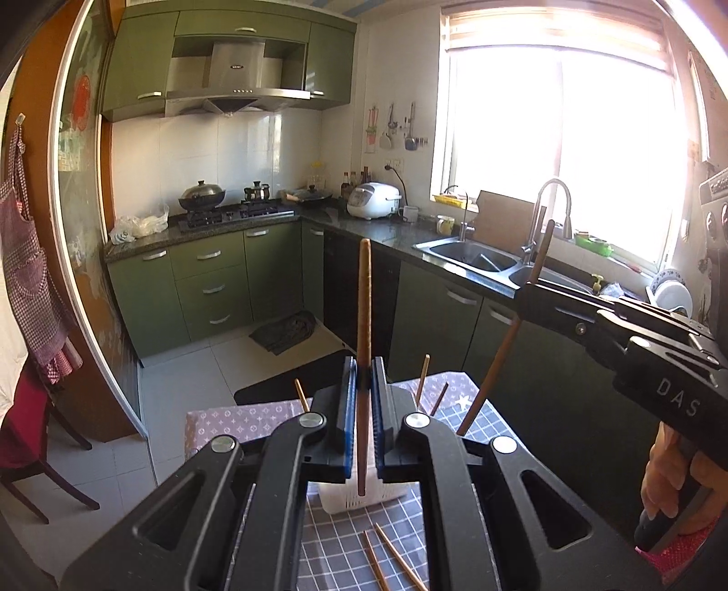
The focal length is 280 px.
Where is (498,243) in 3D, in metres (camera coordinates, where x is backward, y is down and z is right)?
(-1.271, -0.274, 0.689)

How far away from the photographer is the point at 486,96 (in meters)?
1.177

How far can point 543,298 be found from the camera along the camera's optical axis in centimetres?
11.3

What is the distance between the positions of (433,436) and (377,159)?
2033mm

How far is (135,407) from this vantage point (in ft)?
3.337

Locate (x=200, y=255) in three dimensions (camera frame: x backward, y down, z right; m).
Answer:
(-1.429, -0.246, -0.941)

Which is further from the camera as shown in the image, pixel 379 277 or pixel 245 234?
pixel 245 234

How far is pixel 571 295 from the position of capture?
4.17 inches

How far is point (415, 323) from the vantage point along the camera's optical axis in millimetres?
1206

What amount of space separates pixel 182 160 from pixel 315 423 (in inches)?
84.76

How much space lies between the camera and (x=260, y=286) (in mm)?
1789

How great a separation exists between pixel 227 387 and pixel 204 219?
3.428ft

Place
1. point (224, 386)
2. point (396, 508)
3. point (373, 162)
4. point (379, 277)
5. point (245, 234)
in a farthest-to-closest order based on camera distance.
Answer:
point (373, 162) → point (245, 234) → point (224, 386) → point (379, 277) → point (396, 508)

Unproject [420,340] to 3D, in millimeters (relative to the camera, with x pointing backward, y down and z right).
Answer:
(-1214, 190, 258)

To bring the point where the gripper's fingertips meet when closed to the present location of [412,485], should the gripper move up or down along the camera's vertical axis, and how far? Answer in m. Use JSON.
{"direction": "down", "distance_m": 0.263}

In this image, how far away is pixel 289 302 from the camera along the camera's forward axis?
199.4 cm

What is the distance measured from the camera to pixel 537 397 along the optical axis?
792 mm

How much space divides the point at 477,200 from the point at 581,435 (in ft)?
4.083

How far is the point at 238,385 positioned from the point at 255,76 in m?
1.978

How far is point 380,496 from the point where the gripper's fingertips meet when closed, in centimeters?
30.8

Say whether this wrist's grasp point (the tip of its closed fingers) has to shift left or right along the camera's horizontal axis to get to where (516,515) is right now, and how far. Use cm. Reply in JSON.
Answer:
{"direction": "right", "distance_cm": 3.5}

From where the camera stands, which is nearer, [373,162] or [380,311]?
[380,311]

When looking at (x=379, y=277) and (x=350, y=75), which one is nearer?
(x=379, y=277)

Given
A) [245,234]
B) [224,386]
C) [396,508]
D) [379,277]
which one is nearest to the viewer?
[396,508]

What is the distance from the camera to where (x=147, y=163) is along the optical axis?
1.338m

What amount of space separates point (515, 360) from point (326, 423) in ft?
3.128

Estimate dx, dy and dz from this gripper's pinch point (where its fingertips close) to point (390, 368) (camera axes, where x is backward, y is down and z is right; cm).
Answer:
(-132.6, 34.4, 15.4)
